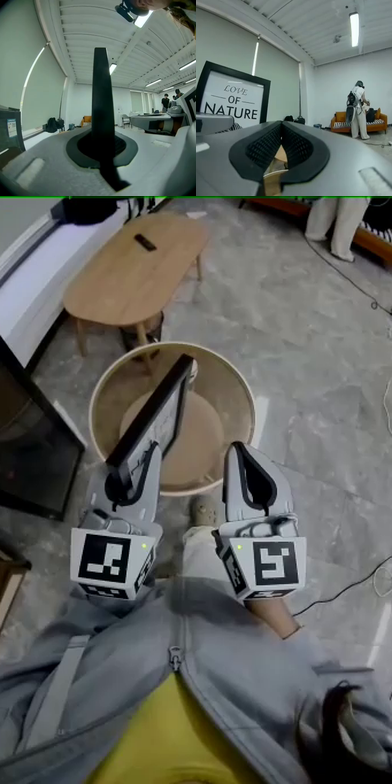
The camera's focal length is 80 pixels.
What depth does the camera see pixel (263, 44) at?
Answer: 1.54 m
At what distance from the camera does pixel (294, 61) appear?
Answer: 2.58 m
Distance from pixel (348, 53) to pixel (328, 124)?
Answer: 2.82 m
Is the distance from the camera to pixel (334, 110) greater than the distance to pixel (284, 18)? (yes/no)
Answer: yes
